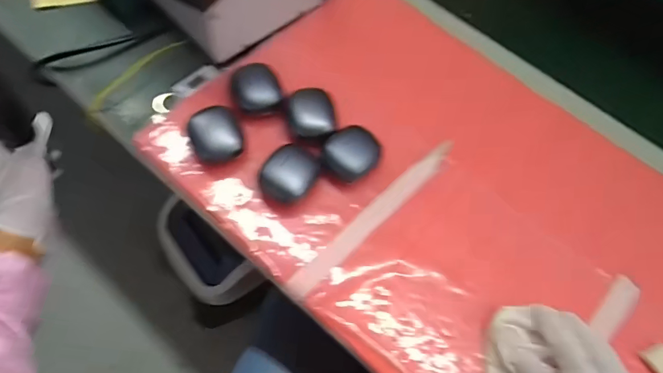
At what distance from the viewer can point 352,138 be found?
38.6cm

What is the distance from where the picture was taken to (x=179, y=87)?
0.429 metres

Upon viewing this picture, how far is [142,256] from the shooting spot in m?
0.987

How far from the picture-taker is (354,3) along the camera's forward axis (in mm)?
492

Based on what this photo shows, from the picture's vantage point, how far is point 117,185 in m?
0.788

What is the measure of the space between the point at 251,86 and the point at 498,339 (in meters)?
0.314

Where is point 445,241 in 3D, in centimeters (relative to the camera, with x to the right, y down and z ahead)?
(10.6, 5.1, 38.7)

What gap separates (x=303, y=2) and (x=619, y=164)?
14.38 inches

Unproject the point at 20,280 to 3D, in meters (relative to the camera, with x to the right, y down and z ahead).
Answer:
(-0.263, 0.080, 0.350)

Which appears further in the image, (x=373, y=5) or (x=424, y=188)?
(x=373, y=5)

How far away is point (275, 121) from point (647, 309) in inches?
15.45

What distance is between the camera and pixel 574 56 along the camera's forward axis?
660 millimetres

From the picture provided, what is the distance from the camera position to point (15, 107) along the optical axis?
0.378m

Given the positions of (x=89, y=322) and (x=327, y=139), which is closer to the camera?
(x=327, y=139)

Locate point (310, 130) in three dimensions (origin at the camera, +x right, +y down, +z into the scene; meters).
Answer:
(-0.020, -0.053, 0.388)

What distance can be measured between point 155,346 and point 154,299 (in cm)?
11.2

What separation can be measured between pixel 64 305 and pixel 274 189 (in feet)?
2.586

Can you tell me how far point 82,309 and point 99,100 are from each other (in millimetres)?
699

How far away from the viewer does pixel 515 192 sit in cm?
40.4

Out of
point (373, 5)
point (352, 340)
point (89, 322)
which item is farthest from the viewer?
point (89, 322)

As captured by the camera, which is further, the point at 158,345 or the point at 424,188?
the point at 158,345

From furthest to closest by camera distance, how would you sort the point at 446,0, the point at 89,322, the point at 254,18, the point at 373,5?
the point at 89,322 > the point at 446,0 > the point at 373,5 > the point at 254,18

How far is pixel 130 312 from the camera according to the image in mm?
983
